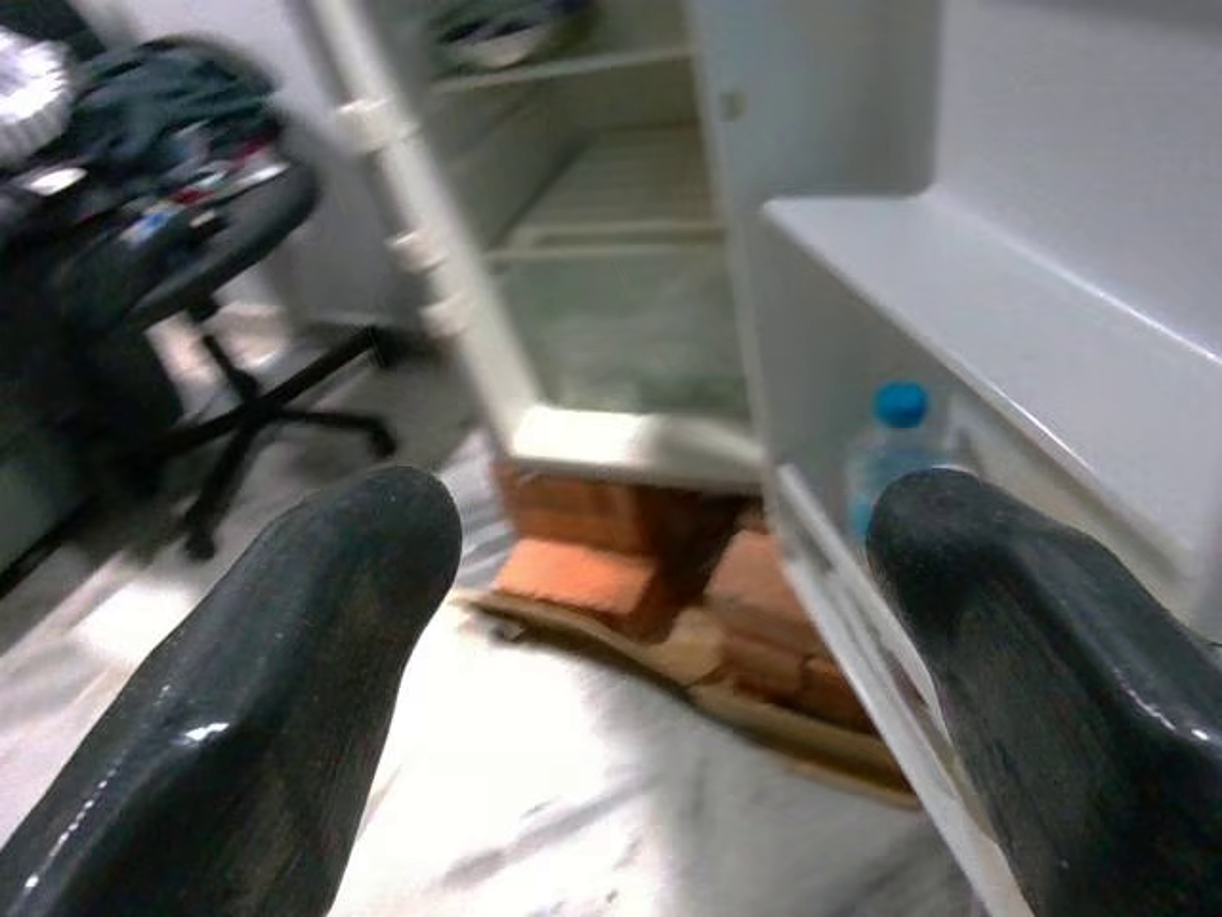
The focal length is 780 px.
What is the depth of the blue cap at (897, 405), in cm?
48.0
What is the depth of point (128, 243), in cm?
105.5
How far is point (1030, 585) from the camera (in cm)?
7.0
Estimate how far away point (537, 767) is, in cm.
92.5
